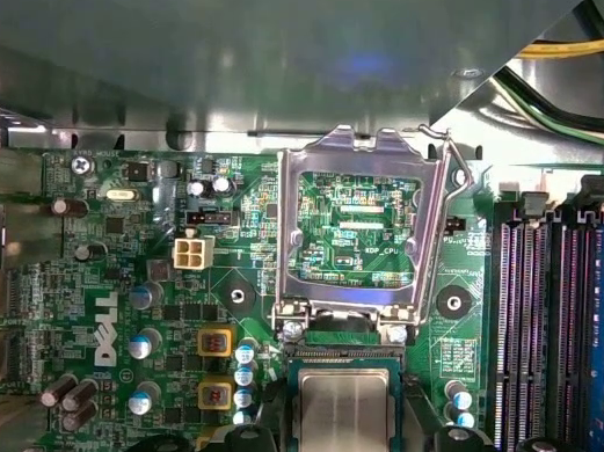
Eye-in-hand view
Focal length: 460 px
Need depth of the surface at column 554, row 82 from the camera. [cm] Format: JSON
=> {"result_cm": 16.3}
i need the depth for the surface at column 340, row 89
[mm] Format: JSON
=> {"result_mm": 106}
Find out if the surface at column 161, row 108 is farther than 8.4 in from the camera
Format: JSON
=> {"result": false}
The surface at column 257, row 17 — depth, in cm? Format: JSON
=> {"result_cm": 6.9}
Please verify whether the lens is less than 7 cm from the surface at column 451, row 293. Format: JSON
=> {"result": false}
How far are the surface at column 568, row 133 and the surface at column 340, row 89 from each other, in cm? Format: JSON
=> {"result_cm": 9.1}
